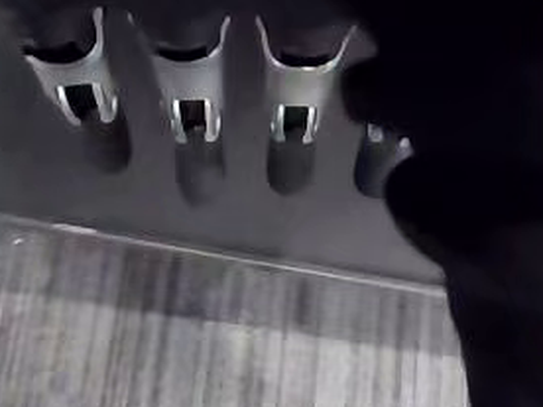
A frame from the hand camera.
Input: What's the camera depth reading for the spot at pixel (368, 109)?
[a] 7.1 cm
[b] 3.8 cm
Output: a
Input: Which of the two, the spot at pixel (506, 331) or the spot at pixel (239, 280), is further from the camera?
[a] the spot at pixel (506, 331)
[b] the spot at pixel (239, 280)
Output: b
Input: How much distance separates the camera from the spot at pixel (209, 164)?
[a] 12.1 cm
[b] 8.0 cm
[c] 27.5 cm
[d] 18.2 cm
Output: d
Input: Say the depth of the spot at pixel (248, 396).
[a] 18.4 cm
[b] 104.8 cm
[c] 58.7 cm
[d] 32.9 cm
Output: c
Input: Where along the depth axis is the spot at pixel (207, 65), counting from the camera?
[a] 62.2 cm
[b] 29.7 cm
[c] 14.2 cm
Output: c
